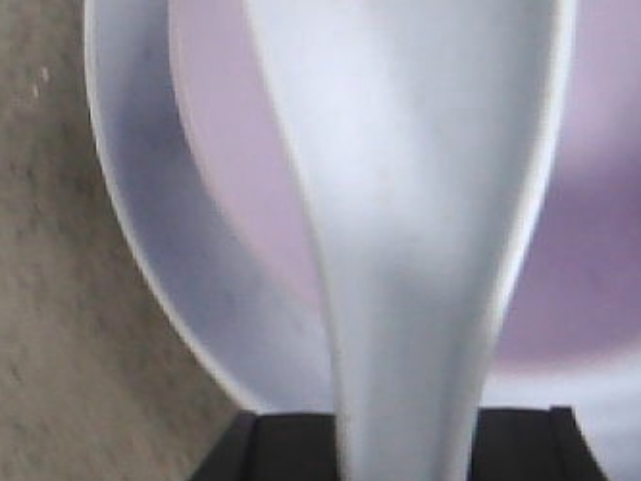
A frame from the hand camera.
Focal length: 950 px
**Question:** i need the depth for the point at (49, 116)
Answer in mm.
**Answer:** The point at (49, 116) sits about 279 millimeters away.

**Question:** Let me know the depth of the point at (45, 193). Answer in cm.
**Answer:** It's 28.0 centimeters away.

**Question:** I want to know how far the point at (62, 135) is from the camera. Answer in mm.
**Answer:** About 277 millimeters.

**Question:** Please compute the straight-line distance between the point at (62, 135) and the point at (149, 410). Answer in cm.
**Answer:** Estimated: 8.2 centimeters.

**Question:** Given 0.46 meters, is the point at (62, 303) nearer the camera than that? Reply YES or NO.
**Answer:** YES

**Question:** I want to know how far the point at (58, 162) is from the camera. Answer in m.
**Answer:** Roughly 0.278 meters from the viewpoint.

